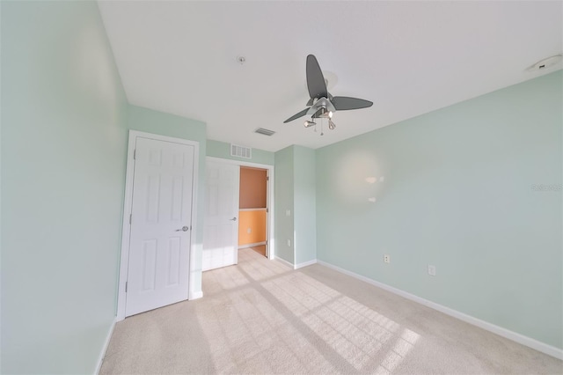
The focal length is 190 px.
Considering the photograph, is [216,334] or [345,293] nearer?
[216,334]

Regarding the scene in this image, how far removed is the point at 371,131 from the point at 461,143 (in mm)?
1143

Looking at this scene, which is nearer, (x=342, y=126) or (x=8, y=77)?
(x=8, y=77)

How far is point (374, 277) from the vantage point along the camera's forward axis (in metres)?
2.93

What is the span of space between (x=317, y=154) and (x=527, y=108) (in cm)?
276

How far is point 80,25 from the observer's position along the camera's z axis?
0.96 m

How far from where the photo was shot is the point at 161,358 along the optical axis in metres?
1.56

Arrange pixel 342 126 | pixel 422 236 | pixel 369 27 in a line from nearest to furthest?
pixel 369 27
pixel 422 236
pixel 342 126

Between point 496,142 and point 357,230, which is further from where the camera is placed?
point 357,230

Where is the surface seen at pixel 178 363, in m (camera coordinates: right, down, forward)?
(-0.83, 1.41, 1.52)

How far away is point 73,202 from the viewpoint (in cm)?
98

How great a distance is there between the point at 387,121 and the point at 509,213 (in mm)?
1636

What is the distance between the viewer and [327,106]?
1534mm

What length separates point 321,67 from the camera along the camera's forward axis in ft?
5.40

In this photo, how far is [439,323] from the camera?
79.4 inches

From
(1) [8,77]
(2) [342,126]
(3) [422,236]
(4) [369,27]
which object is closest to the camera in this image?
(1) [8,77]

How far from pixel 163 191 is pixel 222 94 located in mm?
1387

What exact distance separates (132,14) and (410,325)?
353cm

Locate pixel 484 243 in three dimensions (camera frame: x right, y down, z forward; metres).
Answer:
(2.13, 0.59, 1.97)

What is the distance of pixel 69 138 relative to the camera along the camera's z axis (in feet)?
2.99

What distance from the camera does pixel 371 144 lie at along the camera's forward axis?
3.04 meters

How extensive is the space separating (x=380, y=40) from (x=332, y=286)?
2.97 m

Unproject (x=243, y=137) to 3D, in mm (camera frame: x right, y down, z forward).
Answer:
(-688, -894, 3383)
